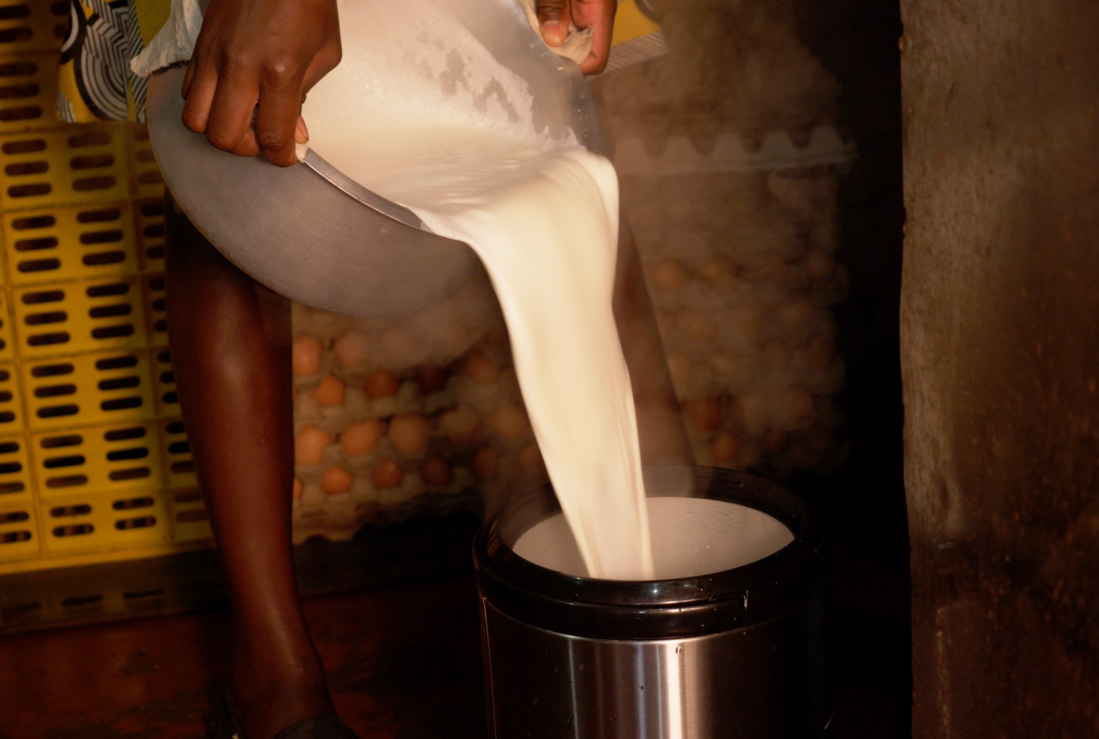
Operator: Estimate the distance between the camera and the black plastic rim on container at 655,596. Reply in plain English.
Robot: It's about 1.22 metres away.
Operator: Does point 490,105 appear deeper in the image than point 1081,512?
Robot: yes
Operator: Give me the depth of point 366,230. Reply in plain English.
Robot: About 1.19 metres from the camera.
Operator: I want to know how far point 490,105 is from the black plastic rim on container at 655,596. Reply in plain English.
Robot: It comes to 0.52 metres.
